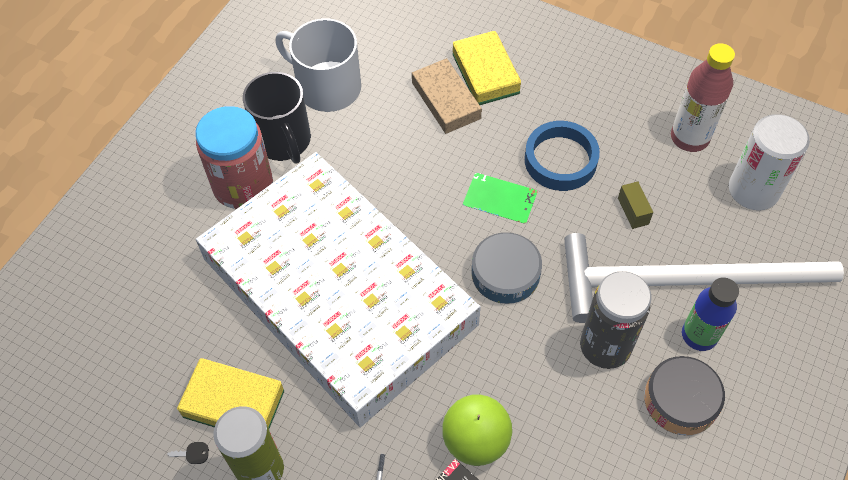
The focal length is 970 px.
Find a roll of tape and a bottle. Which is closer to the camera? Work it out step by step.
Roll of tape: at (568, 133), depth ≈ 129.0 cm
Bottle: at (711, 315), depth ≈ 107.0 cm
Depths: 107.0 < 129.0
Closer: bottle
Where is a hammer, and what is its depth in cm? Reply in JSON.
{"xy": [684, 274], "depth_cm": 116.6}
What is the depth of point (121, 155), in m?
1.29
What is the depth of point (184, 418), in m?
1.11
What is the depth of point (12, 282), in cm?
119.9
